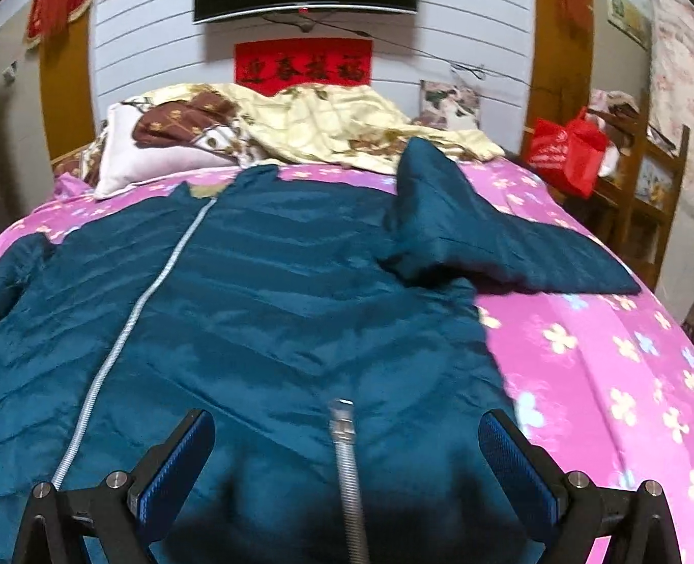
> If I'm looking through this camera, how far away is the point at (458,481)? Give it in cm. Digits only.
12.7
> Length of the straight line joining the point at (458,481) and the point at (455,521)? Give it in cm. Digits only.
2.2
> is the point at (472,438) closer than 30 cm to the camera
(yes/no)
Yes
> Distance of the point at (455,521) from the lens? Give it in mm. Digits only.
110
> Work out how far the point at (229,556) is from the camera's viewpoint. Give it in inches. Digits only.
3.6
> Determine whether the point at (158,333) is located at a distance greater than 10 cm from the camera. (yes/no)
Yes
